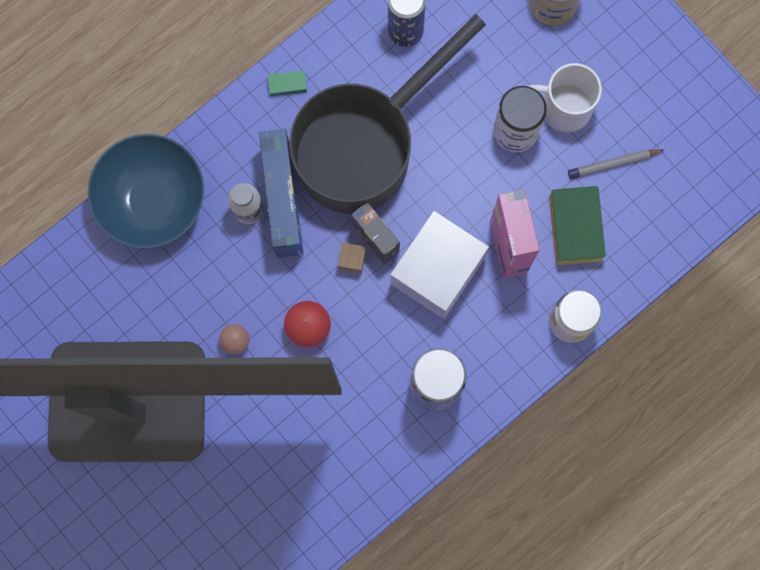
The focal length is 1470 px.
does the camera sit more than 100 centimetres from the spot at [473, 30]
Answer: Yes.
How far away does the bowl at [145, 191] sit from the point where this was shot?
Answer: About 214 centimetres.
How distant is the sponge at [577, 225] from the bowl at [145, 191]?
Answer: About 62 centimetres.
